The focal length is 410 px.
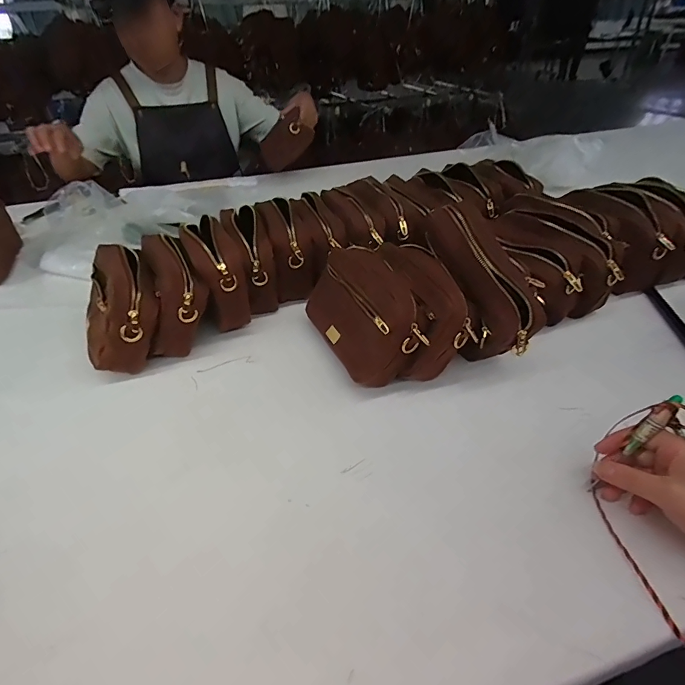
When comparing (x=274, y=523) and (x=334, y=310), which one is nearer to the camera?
(x=274, y=523)

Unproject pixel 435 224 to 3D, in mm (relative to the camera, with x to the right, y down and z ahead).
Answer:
(114, -145, 501)

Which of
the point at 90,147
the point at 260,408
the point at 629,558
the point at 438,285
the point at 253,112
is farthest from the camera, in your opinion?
the point at 253,112

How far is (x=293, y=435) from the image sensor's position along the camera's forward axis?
48.3 centimetres

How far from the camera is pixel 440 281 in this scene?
1.553 feet

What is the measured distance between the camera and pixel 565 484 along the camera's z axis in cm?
41.6

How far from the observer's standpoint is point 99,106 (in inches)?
48.77

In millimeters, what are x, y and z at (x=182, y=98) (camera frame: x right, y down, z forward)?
(-497, -758, 1274)

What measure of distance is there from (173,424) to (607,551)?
1.529 ft

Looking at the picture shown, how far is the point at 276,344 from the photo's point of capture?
58.4cm

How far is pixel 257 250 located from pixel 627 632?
57.4 centimetres

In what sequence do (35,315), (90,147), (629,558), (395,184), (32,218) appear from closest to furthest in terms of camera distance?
(629,558)
(35,315)
(395,184)
(32,218)
(90,147)

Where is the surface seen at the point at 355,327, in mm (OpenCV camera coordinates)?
(16, -18, 501)

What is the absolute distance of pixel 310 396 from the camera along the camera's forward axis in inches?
20.32

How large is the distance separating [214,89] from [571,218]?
4.004 ft

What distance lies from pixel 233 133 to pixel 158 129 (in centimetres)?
23.5

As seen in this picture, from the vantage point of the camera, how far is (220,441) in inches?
18.99

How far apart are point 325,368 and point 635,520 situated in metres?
0.361

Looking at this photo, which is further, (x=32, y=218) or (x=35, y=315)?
(x=32, y=218)

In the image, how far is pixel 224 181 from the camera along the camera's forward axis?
44.60 inches

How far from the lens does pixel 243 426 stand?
19.57 inches

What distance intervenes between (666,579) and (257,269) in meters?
0.557

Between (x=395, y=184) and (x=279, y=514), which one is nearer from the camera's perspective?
(x=279, y=514)
